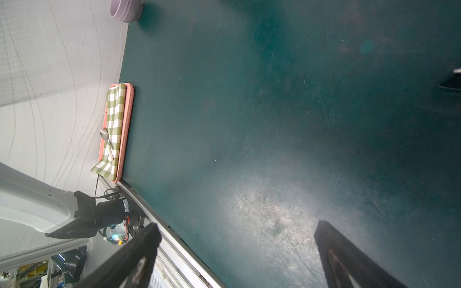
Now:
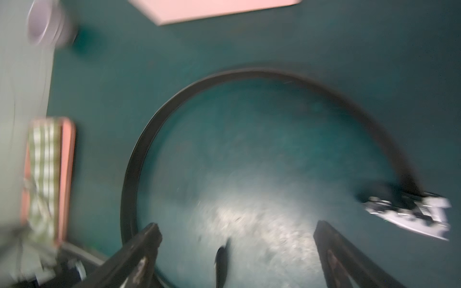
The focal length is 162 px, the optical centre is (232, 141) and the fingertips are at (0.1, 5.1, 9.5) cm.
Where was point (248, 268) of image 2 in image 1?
[254, 236]
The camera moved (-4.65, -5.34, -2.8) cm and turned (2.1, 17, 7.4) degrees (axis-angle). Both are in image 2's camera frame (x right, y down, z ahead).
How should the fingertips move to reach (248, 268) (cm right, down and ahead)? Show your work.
Match in image 1: (254, 236)
Lens distortion: small
Corrected for the turn = (254, 236) rotated by (-2.1, -17, -7.4) degrees = (218, 243)
Disparity in x = 218 − 248 = -30 px
Pixels from centre = 218 − 232 = -14 px
Depth = (focal length × move right − pixels from centre × move ahead) ÷ disparity = (162 × (-4.65) − (-14) × (-2.8)) ÷ (-30) = (-753.3 − 39.2) ÷ (-30) = -792.5 ÷ (-30) = 26.4 cm
Right of the camera ≈ 2.5 cm
Down from the camera ≈ 19.4 cm
Offset = (right, down, depth) − fingertips = (2.5, 19.4, 26.4) − (0.1, 5.1, 9.5) = (2.4, 14.3, 16.9) cm
If I closed now, would that point be between the fingertips? no
